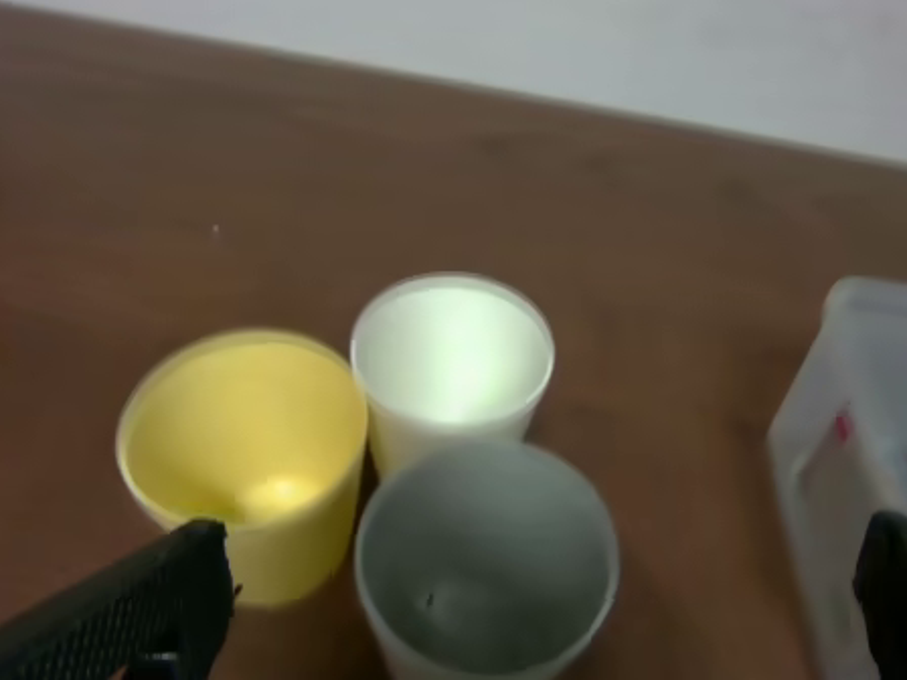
[INFO] lateral and vertical fingertip move to the pale grey cup at (488, 561): left 16 mm and down 126 mm
[INFO] required lateral move for the white cup at (452, 343): left
[INFO] L/R of the yellow cup at (245, 415) w.r.t. gripper: left
[INFO] the pale grey cup at (488, 561) along-axis offset from fingertips: 117 mm
